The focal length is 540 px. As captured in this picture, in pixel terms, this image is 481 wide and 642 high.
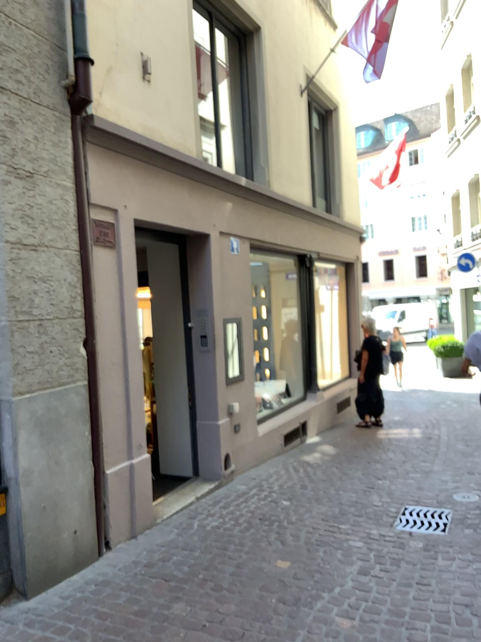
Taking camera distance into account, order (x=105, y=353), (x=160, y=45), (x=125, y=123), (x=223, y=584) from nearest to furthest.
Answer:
(x=223, y=584), (x=105, y=353), (x=125, y=123), (x=160, y=45)

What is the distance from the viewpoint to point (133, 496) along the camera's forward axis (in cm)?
387

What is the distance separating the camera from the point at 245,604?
9.35 ft

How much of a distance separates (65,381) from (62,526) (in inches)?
33.7

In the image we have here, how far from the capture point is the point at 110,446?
12.1 feet

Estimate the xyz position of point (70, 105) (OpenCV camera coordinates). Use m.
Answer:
(-1.07, -1.33, 3.38)

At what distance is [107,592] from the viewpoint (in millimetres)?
2994

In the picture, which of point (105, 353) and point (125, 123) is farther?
point (125, 123)

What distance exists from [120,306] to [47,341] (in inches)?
29.2

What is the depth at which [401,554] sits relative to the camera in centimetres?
348

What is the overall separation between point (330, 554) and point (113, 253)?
8.11 feet

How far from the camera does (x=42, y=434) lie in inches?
121

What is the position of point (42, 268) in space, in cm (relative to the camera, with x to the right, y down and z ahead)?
(-114, -29, 311)

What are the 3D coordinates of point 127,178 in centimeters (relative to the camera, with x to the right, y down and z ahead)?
(-83, -103, 395)

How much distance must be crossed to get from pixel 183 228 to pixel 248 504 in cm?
239

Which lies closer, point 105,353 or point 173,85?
point 105,353

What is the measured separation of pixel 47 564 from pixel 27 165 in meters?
2.26

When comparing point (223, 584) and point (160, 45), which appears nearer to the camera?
point (223, 584)

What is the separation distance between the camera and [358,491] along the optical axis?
4.84 m

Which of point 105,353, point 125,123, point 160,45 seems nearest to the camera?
point 105,353

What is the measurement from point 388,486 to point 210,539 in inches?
78.4

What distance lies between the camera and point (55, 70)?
3307 mm

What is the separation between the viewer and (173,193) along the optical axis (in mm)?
4480
